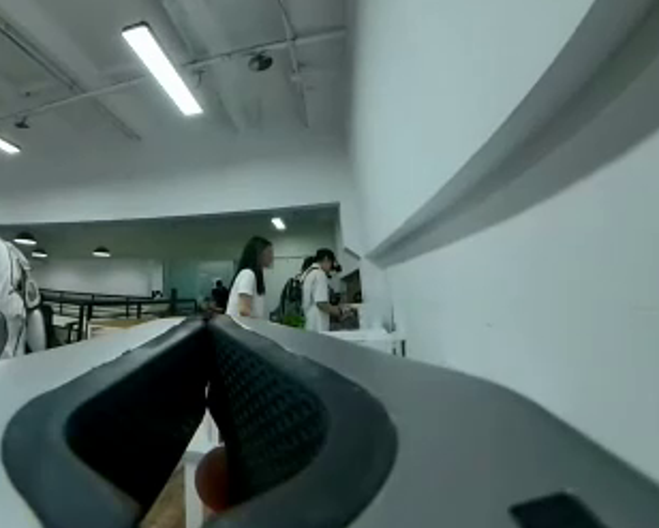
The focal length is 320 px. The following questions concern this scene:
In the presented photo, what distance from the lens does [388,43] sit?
1.311 meters

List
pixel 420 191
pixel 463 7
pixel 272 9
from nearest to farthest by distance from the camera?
pixel 463 7, pixel 420 191, pixel 272 9

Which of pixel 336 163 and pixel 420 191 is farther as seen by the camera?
pixel 336 163

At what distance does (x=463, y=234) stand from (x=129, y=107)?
143.46 inches

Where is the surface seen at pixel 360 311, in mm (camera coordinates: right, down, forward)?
(272, 410, 3047)

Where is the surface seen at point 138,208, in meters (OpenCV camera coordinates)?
(-2.404, -0.608, 3.621)

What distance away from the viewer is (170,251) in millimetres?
5237

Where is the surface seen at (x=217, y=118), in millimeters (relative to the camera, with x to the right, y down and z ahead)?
(-1315, -1753, 3517)

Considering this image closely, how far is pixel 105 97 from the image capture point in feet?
8.641

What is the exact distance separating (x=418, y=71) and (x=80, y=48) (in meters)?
2.998

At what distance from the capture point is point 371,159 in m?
2.345

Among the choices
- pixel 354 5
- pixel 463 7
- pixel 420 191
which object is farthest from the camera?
pixel 354 5

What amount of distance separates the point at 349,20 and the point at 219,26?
1.086 m

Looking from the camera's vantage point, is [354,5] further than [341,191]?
No

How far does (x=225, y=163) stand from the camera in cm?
367.9

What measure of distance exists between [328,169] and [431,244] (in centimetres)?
212.2

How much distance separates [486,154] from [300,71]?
2181 millimetres

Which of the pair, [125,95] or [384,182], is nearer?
[384,182]

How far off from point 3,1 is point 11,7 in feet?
0.316

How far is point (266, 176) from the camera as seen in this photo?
3.678 metres

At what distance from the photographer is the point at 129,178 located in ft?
11.928

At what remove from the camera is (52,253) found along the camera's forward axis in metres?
4.711

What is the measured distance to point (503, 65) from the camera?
60.7 centimetres
